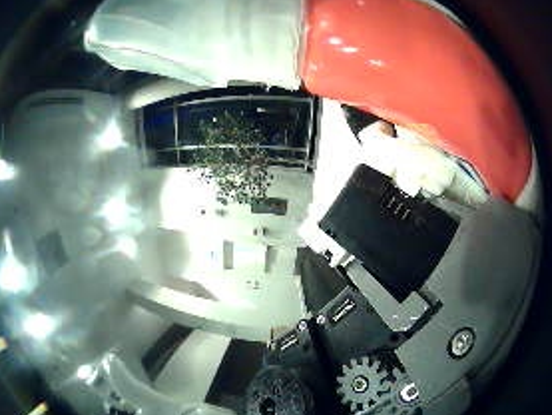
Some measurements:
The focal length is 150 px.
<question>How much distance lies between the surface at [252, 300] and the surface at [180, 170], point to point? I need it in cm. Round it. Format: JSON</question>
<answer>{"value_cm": 375}</answer>
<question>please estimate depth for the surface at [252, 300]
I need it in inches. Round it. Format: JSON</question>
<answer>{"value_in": 142}</answer>
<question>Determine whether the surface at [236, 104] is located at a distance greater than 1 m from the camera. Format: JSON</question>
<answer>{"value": true}</answer>
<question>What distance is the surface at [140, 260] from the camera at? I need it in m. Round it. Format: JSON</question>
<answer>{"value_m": 2.98}</answer>
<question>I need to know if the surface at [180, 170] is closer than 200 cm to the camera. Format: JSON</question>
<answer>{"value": false}</answer>
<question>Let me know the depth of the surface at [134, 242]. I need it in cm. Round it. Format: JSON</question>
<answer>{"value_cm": 279}</answer>
